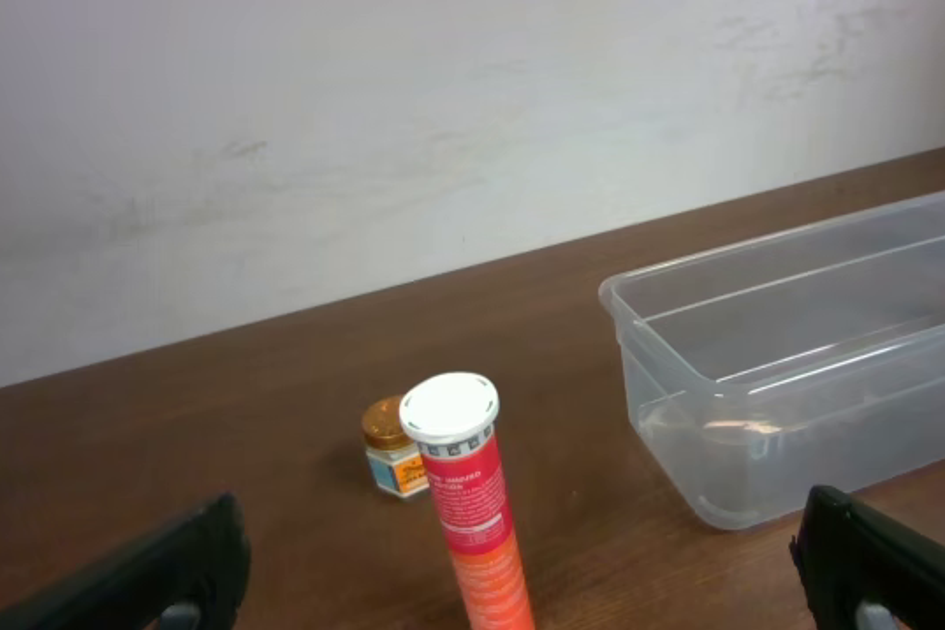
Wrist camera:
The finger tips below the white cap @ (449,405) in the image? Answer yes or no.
Yes.
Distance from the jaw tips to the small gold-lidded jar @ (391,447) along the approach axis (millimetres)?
Along the tool axis, the small gold-lidded jar @ (391,447) sits beyond the tool tip by 193 mm.
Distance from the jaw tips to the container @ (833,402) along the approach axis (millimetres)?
Along the tool axis, the container @ (833,402) sits beyond the tool tip by 139 mm.
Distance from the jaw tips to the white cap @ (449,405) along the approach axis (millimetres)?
Along the tool axis, the white cap @ (449,405) sits beyond the tool tip by 83 mm.
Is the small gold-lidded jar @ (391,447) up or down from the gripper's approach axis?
To aim directly at the small gold-lidded jar @ (391,447), the end effector must shift, in its own frame, down.
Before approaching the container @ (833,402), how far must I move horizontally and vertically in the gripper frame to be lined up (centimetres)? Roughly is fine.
The alignment correction needed for the container @ (833,402) in the gripper's own frame is 14 cm right and 7 cm down.
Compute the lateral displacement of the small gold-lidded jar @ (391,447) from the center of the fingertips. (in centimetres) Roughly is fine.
The left/right displacement of the small gold-lidded jar @ (391,447) relative to the tool tip is 8 cm left.
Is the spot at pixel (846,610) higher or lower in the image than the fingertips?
In the image, the spot at pixel (846,610) appears lower than the fingertips.
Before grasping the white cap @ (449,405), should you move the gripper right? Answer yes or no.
no
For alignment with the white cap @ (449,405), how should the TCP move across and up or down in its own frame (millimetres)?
The alignment correction needed for the white cap @ (449,405) in gripper coordinates is 24 mm left and 34 mm down.
